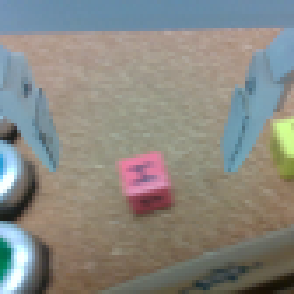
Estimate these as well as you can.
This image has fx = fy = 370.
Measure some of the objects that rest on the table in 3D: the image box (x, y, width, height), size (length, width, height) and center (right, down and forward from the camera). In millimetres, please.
pink letter cube: [119, 150, 53, 64]; [38, 37, 35]; [0, 31, 311] mm

